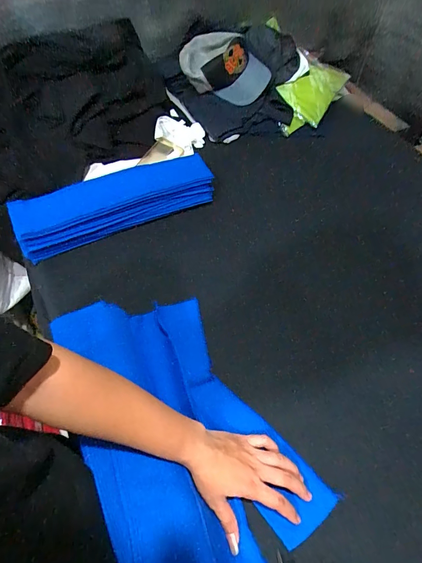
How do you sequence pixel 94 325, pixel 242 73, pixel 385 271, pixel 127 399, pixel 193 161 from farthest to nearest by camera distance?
pixel 385 271 → pixel 242 73 → pixel 193 161 → pixel 94 325 → pixel 127 399

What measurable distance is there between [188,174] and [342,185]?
503 millimetres

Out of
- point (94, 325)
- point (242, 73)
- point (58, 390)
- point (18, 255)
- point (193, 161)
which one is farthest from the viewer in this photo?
point (18, 255)

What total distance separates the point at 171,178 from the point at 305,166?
44.5 centimetres

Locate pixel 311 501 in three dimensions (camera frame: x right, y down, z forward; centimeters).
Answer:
(14.2, 31.0, 46.8)

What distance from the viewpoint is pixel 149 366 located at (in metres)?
0.612

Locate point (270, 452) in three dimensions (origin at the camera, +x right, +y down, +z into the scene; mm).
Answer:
(86, 250, 485)

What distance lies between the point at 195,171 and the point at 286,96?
1.367 feet

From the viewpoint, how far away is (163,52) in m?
0.814

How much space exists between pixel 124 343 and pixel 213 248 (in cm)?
33.6

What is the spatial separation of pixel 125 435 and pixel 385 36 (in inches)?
49.03

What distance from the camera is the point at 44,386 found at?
354mm

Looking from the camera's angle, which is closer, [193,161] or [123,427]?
[123,427]

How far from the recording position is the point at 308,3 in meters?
0.913

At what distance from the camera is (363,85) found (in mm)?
1084

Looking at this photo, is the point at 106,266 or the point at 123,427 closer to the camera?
the point at 123,427

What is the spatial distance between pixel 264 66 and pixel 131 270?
66.1 centimetres

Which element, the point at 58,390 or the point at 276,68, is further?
the point at 276,68

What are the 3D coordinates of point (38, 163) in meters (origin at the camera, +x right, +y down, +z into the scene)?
(-0.486, -0.332, 0.935)

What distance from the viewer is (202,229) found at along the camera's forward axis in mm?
800

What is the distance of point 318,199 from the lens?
1001 millimetres

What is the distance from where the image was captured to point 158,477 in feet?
1.430

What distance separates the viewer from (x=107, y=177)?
72.6 centimetres
